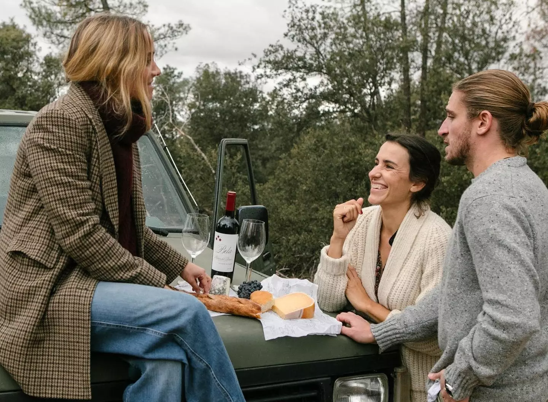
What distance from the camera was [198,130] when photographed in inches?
760

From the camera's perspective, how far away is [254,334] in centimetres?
221

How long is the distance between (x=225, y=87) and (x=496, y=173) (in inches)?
750

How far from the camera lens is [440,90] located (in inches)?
451

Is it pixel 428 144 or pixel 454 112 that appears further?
pixel 428 144

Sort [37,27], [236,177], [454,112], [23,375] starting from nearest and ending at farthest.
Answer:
[23,375], [454,112], [236,177], [37,27]

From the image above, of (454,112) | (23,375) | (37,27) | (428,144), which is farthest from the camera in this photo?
(37,27)

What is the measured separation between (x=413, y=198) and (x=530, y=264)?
1251 mm

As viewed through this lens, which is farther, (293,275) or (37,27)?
(37,27)

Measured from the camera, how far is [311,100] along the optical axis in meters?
13.4

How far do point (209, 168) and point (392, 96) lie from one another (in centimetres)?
424

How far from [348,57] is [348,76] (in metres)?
0.38

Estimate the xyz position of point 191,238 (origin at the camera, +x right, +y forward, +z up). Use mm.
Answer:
(-383, 2715, -175)

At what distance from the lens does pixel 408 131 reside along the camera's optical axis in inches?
453

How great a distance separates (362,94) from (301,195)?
2946 millimetres

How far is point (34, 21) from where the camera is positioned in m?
16.8

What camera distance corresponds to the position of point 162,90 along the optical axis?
693 inches

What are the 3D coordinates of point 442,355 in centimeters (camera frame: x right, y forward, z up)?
(61, 213, -56)

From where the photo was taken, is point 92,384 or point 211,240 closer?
point 92,384

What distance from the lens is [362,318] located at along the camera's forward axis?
8.68 ft

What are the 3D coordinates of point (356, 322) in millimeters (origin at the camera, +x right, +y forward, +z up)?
(352, 2490, -515)

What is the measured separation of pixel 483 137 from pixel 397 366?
40.9 inches

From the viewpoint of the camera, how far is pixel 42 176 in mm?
1929
